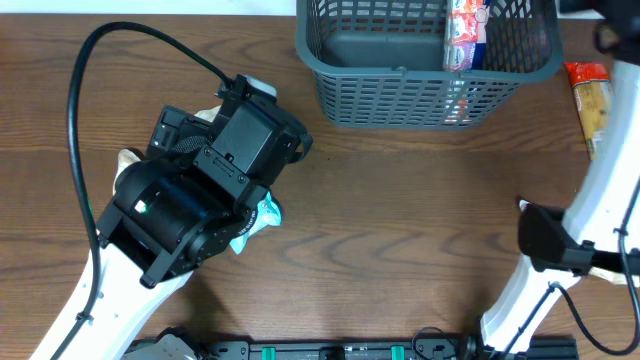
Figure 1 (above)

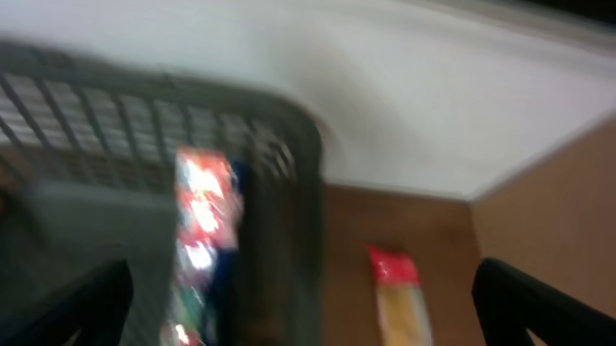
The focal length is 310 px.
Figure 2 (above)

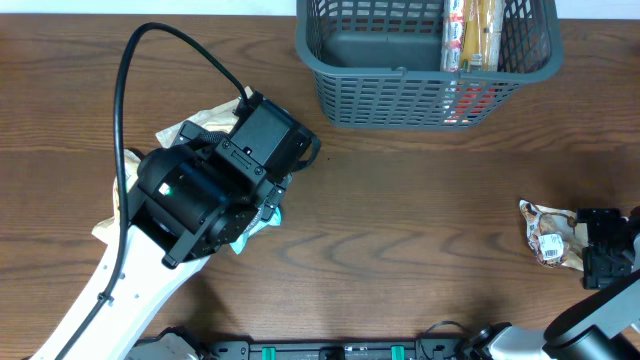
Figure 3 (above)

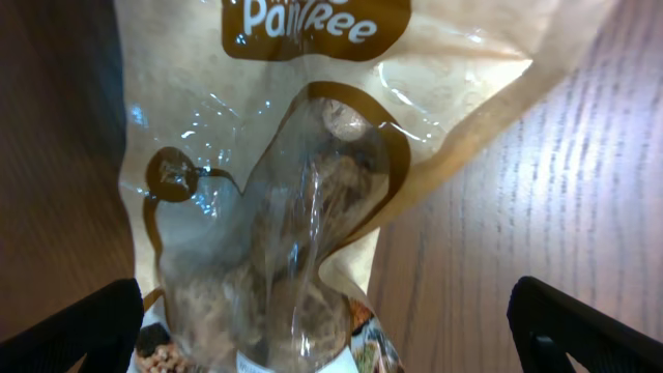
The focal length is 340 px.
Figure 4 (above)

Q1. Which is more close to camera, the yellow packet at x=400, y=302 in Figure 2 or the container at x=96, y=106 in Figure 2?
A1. the container

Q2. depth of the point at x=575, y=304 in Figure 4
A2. 0.072 meters

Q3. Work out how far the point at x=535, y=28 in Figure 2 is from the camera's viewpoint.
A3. 0.348 meters

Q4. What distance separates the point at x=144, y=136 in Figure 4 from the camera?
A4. 0.142 meters

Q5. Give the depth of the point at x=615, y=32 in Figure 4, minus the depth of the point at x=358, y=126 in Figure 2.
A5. -0.369 meters

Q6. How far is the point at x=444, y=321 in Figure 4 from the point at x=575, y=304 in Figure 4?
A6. 0.096 meters

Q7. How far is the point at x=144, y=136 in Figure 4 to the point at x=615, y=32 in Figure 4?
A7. 0.179 meters

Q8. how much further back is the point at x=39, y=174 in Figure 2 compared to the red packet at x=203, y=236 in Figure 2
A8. 0.056 meters

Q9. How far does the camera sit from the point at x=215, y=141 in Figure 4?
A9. 0.139 meters

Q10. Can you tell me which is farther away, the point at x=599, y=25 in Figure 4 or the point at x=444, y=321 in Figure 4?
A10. the point at x=444, y=321 in Figure 4

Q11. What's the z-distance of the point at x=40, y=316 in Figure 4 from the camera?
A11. 0.191 meters

